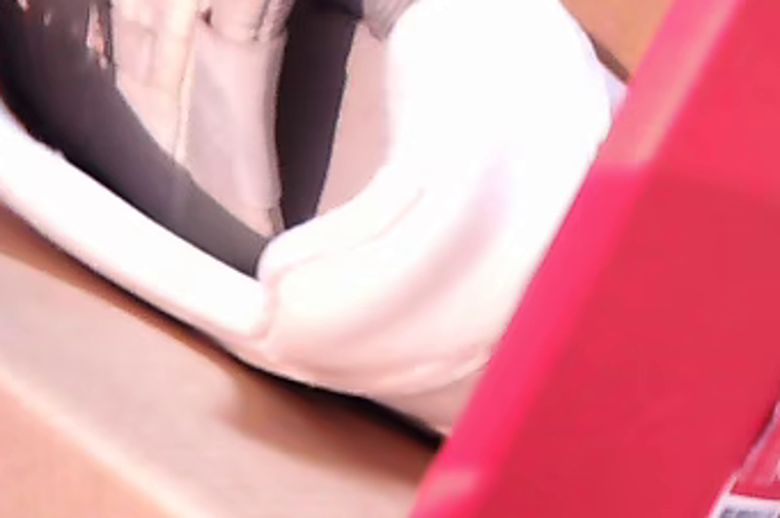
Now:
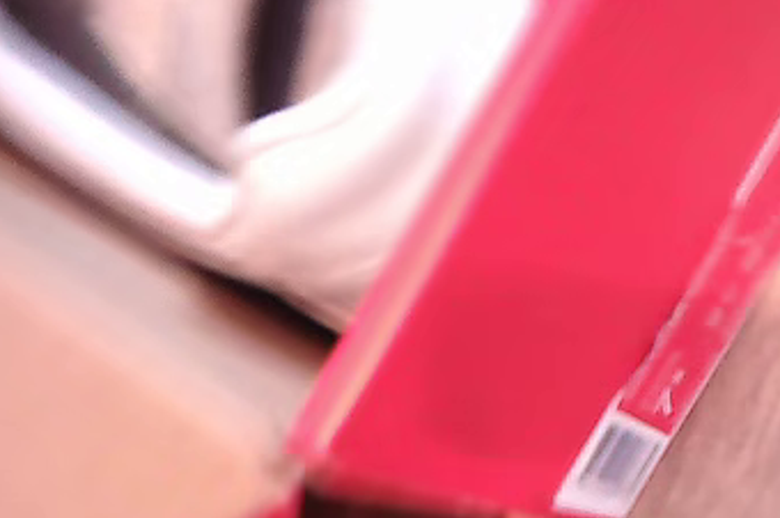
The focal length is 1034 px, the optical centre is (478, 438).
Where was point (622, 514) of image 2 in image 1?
out of view
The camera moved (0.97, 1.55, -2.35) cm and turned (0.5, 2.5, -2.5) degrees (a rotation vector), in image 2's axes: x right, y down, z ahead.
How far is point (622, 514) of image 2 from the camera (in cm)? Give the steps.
Same point in image 1: out of view, so can't triangulate
Depth by eye ≈ 21.7 cm
